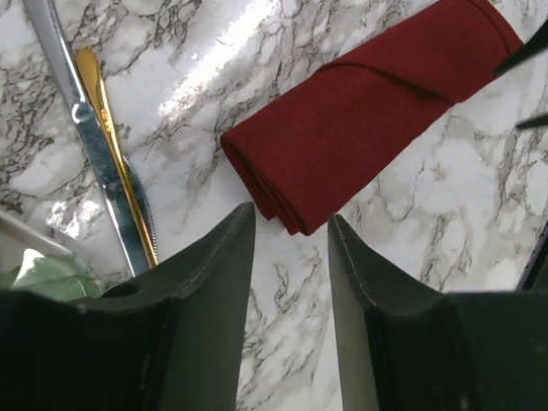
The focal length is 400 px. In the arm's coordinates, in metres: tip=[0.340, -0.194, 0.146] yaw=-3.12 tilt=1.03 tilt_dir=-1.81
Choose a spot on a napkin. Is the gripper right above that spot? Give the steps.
Napkin: pixel (301, 155)
Spot straight below the gripper: (222, 219)
Offset right in the image ≈ 0.043 m
Offset up in the image ≈ 0.040 m
Image right, in the arm's axes = (cos(yaw), sin(yaw)) = (cos(-3.12), sin(-3.12)) = (-1.000, -0.022)
Image up, in the arm's axes = (-sin(yaw), cos(yaw)) = (0.022, -1.000)
Move = offset right × image right + offset up × image up = 0.043 × (-1.000, -0.022) + 0.040 × (0.022, -1.000) = (-0.042, -0.041) m
New position = tip + move = (0.340, -0.194) + (-0.042, -0.041) = (0.298, -0.235) m
Distance to move = √((-0.042)² + (-0.041)²) = 0.059 m
Lined up (within 0.02 m)? 0.059 ≥ 0.02, so no
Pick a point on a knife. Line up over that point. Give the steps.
Knife: pixel (41, 5)
Spot straight below the gripper: (222, 219)
Offset right in the image ≈ -0.109 m
Offset up in the image ≈ 0.124 m
Image right, in the arm's axes = (cos(yaw), sin(yaw)) = (cos(-3.12), sin(-3.12)) = (-1.000, -0.022)
Image up, in the arm's axes = (-sin(yaw), cos(yaw)) = (0.022, -1.000)
Move = offset right × image right + offset up × image up = -0.109 × (-1.000, -0.022) + 0.124 × (0.022, -1.000) = (0.112, -0.122) m
New position = tip + move = (0.340, -0.194) + (0.112, -0.122) = (0.452, -0.316) m
Distance to move = √(0.112² + (-0.122)²) = 0.166 m
Lined up to begin with (within 0.02 m)? 0.166 ≥ 0.02, so no
